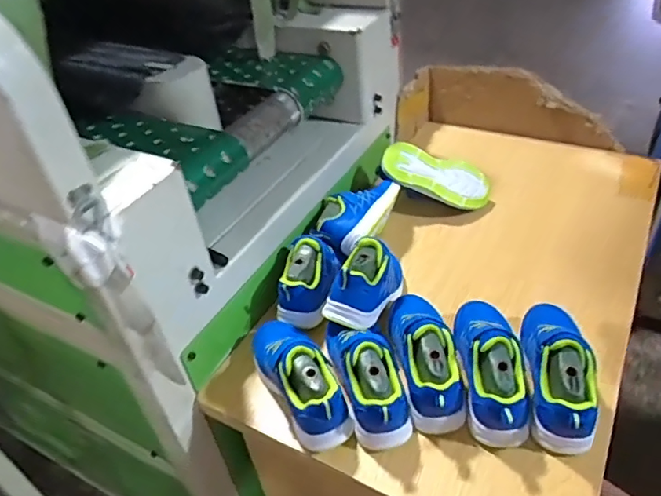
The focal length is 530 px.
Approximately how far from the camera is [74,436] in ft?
3.495

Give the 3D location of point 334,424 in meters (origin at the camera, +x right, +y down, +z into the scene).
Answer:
(0.004, 0.197, 0.594)

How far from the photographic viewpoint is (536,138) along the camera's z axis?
1.093m

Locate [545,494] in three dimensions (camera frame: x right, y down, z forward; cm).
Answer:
(22.6, 25.9, 55.8)

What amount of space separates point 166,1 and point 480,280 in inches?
27.72

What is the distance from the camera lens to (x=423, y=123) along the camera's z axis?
116.7 centimetres

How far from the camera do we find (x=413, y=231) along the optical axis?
0.963 m

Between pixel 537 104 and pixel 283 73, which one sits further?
pixel 537 104

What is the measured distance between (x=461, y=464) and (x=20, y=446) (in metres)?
1.265

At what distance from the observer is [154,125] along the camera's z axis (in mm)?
765

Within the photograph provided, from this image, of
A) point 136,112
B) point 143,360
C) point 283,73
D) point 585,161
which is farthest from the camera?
point 585,161

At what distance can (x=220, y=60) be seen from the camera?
93.2 centimetres

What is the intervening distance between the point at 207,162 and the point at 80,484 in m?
1.097

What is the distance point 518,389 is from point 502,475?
0.096 meters

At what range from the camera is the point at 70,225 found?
479 millimetres

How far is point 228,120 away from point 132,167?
39.3 centimetres

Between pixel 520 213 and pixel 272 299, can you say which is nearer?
pixel 272 299

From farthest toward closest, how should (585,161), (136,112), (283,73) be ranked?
1. (585,161)
2. (283,73)
3. (136,112)

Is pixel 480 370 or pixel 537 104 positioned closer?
pixel 480 370

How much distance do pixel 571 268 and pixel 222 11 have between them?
2.603ft

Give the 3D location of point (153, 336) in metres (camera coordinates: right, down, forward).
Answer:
(-0.196, 0.098, 0.590)

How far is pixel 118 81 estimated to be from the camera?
82.2cm

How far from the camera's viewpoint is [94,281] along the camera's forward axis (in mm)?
510
